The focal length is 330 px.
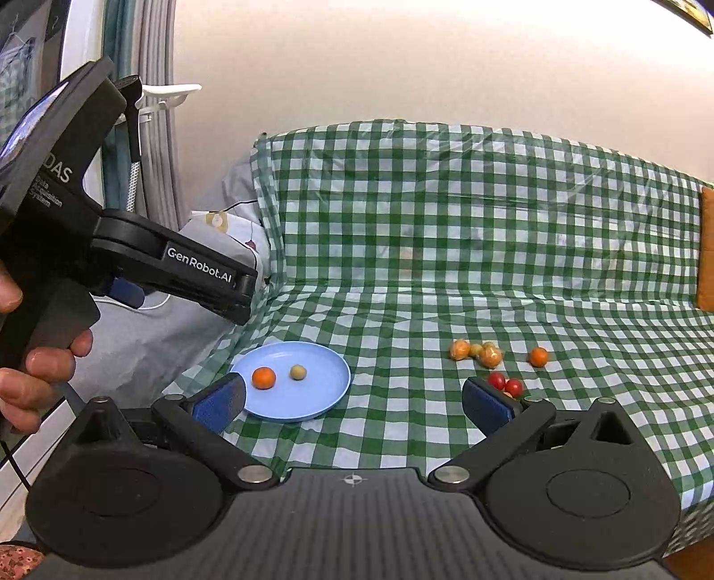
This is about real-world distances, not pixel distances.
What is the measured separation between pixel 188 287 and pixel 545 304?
0.768 meters

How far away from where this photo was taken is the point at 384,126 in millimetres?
778

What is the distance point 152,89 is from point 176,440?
96.8 cm

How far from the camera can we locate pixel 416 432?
425 mm

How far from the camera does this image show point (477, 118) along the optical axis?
2.643 feet

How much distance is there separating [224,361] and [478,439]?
0.418m

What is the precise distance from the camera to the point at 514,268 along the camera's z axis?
0.787 meters

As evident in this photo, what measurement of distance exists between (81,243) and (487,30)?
1.099 m

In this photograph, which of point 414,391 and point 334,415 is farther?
point 414,391

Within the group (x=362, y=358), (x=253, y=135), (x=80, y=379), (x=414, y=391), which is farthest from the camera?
(x=253, y=135)

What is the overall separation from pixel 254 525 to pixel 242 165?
0.927 m

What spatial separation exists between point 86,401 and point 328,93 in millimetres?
972

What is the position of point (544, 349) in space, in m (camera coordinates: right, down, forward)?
(0.354, 0.094, 0.549)

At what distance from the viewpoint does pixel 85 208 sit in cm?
9.8

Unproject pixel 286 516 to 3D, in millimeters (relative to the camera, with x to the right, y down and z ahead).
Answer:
(-11, 36, 46)

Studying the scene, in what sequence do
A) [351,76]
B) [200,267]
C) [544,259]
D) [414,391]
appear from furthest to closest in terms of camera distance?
1. [351,76]
2. [544,259]
3. [414,391]
4. [200,267]

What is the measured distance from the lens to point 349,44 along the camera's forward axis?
794 millimetres

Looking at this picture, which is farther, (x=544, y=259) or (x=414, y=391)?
(x=544, y=259)

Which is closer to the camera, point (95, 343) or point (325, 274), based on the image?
point (95, 343)

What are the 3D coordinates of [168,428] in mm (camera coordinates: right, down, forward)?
(-47, 33, 71)

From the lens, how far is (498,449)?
0.212 feet

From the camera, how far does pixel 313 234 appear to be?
33.04 inches

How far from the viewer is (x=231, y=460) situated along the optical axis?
0.061 m
